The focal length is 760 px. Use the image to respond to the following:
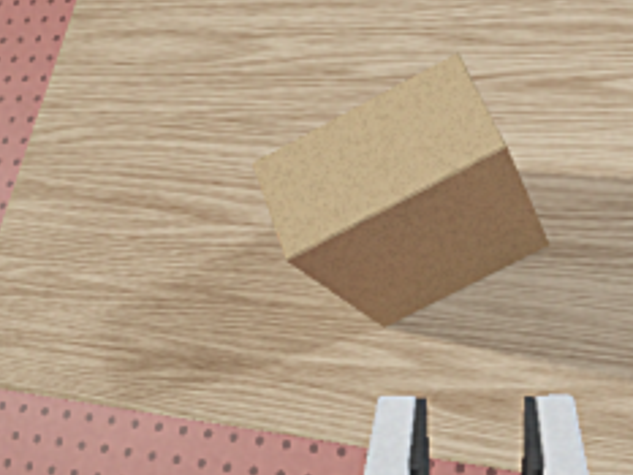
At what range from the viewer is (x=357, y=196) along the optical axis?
247 millimetres

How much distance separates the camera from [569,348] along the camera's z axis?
0.951 ft

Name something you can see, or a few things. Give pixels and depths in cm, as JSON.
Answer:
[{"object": "box", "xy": [403, 196], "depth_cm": 24.0}]

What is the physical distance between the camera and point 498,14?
0.358 m

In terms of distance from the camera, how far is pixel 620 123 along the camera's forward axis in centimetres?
31.3

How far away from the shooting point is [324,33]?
1.304 feet

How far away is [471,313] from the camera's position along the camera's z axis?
313mm
